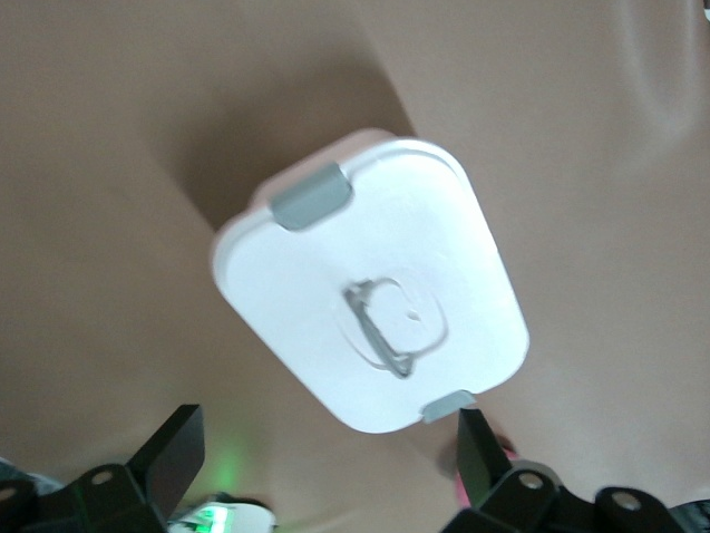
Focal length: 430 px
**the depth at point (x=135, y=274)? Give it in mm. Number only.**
531

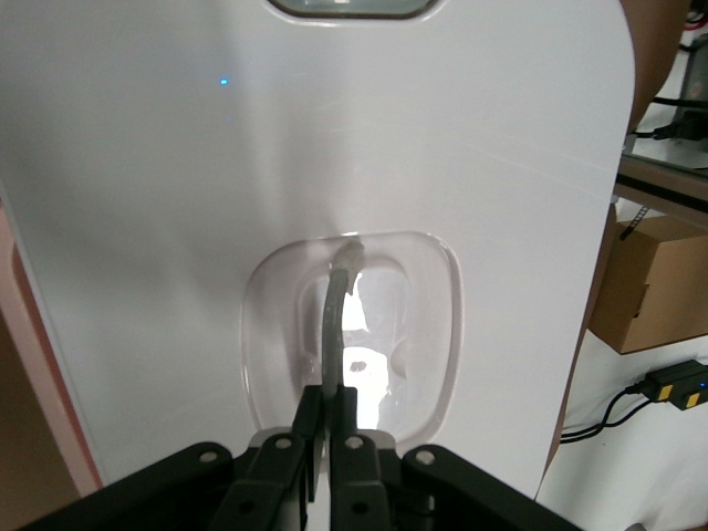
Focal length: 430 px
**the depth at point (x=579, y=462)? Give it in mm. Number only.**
803

